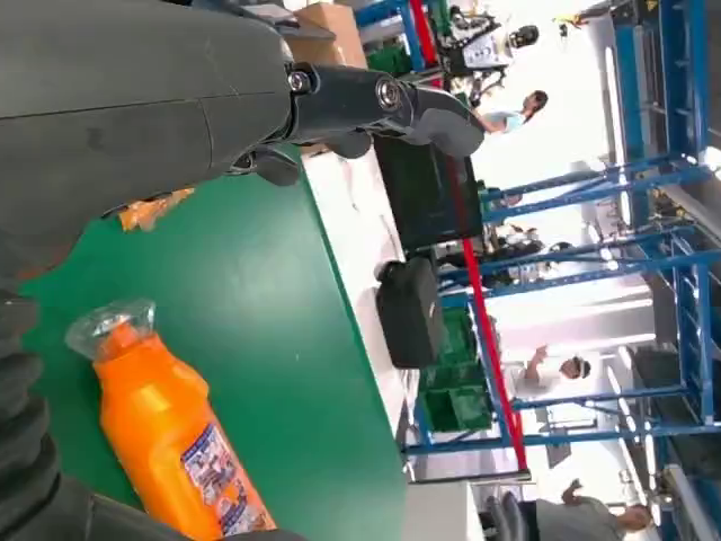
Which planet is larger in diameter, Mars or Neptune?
Neptune is larger in diameter than Mars.
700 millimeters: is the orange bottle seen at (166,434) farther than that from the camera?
No
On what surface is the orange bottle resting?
A green tabletop
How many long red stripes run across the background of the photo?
There is one long red stripe running across the background.
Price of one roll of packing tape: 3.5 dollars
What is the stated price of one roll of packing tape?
3.5 dollars
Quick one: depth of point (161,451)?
Approximately 335 millimeters.
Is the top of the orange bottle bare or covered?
The top of the orange bottle is covered with clear plastic.
